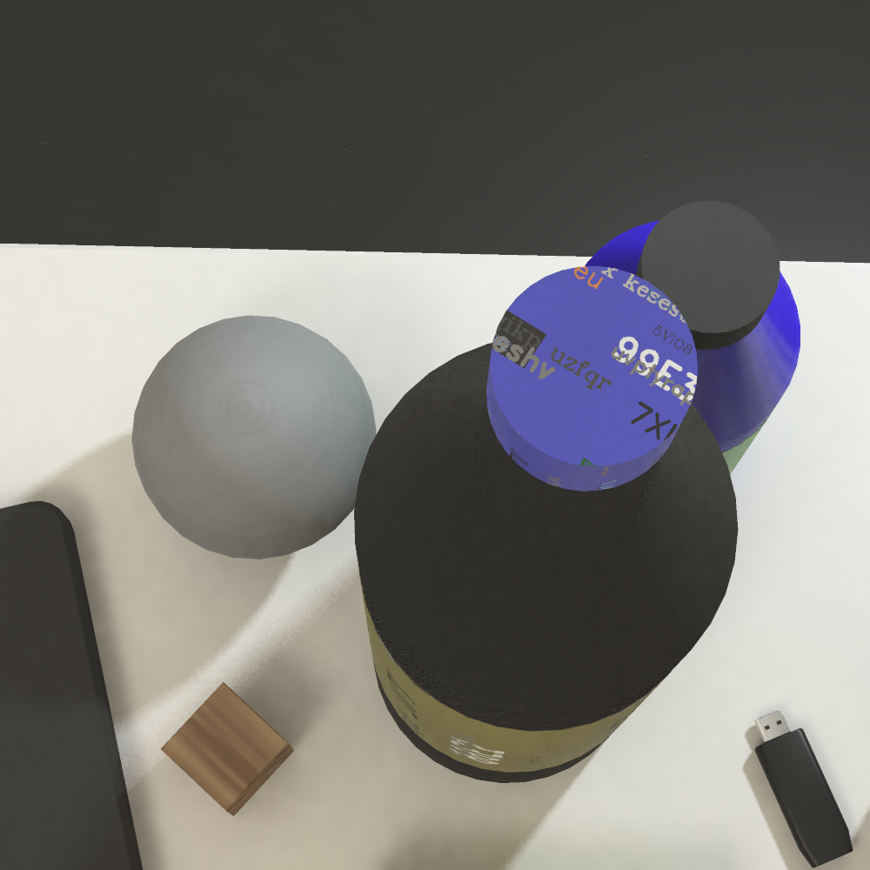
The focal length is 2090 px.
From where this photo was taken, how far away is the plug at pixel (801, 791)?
58.0 cm.
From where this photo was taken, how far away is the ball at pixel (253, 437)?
54.1 cm.
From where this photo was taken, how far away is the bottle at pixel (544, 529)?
34.6 cm.
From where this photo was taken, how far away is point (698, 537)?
39.0 cm.
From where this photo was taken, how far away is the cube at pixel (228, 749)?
56.3 cm.
